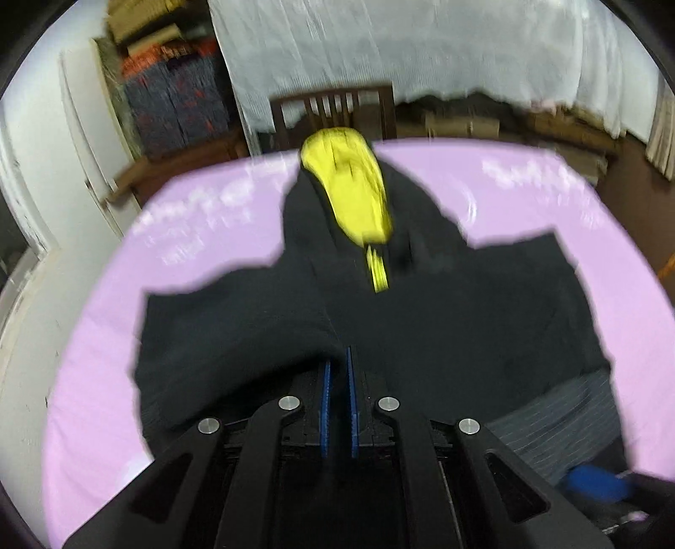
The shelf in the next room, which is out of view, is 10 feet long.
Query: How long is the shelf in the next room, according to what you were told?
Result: The shelf in the next room is 10 feet long.
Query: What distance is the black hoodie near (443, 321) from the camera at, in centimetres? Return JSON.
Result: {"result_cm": 18.0}
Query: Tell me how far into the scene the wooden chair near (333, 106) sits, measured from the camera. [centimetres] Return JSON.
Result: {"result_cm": 60.3}
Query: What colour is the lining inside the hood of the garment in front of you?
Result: Bright yellow
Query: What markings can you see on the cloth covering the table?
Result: White, writing-like markings
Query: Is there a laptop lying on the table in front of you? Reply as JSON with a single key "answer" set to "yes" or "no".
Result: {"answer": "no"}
